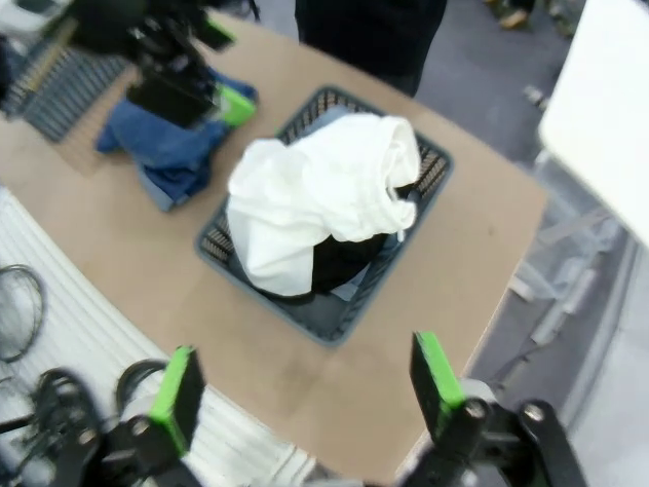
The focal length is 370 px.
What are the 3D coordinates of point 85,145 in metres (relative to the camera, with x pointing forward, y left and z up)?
(0.615, 0.469, 0.196)

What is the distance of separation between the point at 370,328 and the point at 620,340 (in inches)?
60.83

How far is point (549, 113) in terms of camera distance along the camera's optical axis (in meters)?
0.67

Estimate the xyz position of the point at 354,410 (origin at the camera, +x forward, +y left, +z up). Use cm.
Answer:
(51.1, -4.5, -24.4)

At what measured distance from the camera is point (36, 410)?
0.58 m

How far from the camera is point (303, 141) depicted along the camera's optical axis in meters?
0.41

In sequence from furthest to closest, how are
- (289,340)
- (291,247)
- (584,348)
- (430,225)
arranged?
1. (584,348)
2. (430,225)
3. (289,340)
4. (291,247)

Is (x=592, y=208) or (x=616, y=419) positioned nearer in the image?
(x=616, y=419)

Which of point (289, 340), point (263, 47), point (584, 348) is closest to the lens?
point (289, 340)

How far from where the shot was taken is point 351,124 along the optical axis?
0.39 metres

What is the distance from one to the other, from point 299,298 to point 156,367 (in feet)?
1.15

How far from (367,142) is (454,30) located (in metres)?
2.00

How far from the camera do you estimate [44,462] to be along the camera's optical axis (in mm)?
562

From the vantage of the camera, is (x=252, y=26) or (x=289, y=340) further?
(x=252, y=26)

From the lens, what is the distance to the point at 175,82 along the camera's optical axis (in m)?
0.20

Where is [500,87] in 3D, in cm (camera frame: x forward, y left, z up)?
(174.5, -94.7, 84.4)

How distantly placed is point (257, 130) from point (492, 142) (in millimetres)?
1414

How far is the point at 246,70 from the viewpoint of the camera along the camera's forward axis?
0.66m

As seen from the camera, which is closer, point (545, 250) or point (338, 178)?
point (338, 178)

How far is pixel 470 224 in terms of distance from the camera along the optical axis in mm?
587

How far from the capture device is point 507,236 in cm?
58.4

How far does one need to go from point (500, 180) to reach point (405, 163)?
322 mm

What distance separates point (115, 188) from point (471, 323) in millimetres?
645
